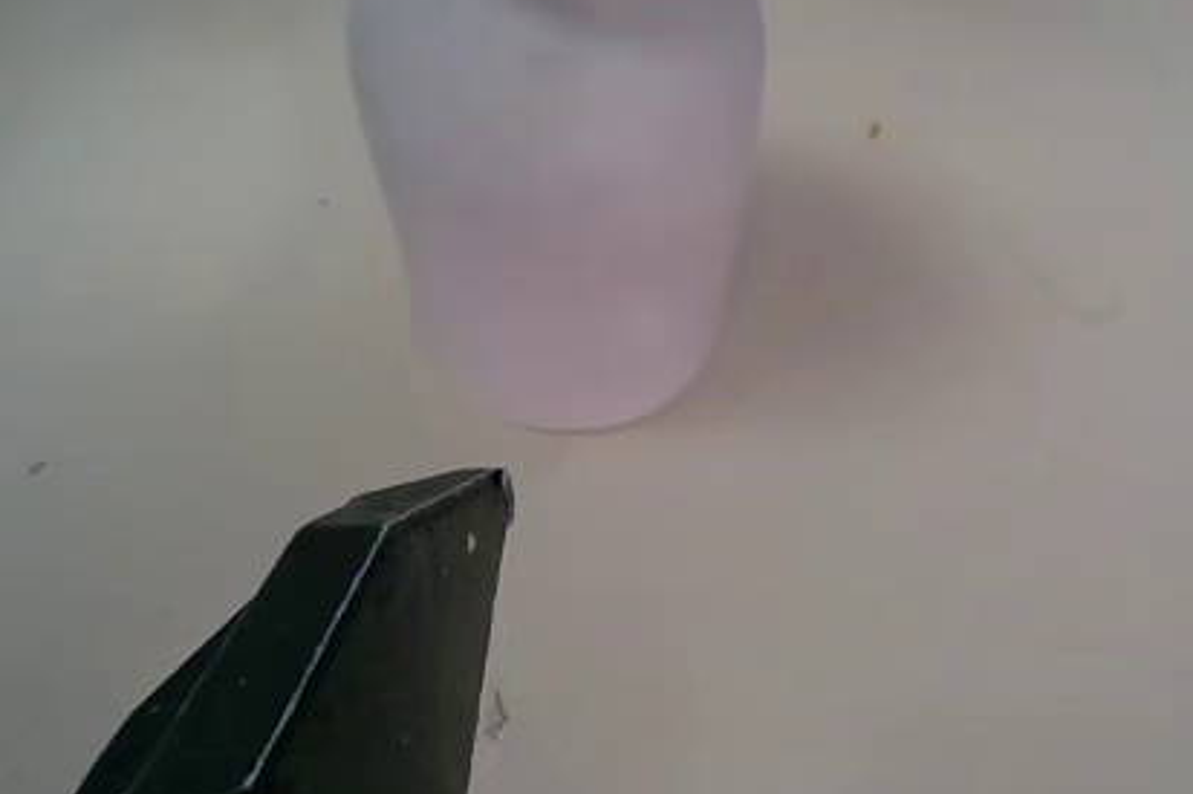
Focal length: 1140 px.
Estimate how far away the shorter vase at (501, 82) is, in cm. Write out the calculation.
Physical size ≈ 7.6 cm
Endpoints: (353, 82), (764, 82)
Size in pixels = 764 - 353 = 411 px
Distance from the camera = focal length * physical size / size in pixels = 1140 * 7.6 / 411 = 21.1 cm
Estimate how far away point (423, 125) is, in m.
0.199
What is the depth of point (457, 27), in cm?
18.7
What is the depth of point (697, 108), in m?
0.203
